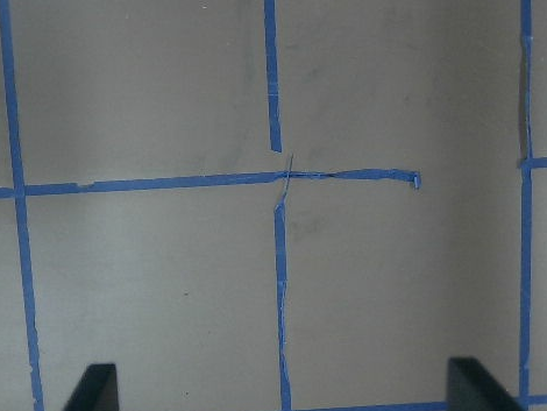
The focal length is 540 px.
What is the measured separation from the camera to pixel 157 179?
49.7 cm

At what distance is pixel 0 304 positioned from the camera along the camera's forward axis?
0.504 meters

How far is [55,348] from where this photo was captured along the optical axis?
0.515m

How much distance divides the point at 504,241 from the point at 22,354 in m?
0.474

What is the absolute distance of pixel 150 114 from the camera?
1.599 feet

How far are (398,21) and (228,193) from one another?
221 millimetres

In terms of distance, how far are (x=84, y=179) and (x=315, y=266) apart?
0.232 metres

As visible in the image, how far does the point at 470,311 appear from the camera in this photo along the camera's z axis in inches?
21.23

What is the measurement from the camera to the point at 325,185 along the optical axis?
51.0 cm

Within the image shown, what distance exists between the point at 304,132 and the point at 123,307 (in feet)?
0.784

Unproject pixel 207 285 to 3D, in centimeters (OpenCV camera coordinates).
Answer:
(-6.3, 7.6, 51.6)

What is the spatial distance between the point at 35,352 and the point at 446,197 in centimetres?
41.9

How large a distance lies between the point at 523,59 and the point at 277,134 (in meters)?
0.235

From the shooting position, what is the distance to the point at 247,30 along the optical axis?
482mm

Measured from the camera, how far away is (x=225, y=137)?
0.496 metres

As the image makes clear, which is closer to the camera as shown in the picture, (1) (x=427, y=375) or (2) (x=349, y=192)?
(2) (x=349, y=192)

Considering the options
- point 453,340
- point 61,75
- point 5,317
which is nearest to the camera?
point 61,75

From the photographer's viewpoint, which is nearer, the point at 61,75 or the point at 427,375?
the point at 61,75

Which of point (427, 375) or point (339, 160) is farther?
point (427, 375)

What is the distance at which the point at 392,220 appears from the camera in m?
0.520

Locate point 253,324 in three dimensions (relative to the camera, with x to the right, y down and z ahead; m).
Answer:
(-0.020, 0.114, 0.525)

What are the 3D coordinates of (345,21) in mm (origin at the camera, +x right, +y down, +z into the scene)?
(65, -167, 487)

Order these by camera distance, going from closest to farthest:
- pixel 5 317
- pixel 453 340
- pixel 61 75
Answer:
pixel 61 75 < pixel 5 317 < pixel 453 340
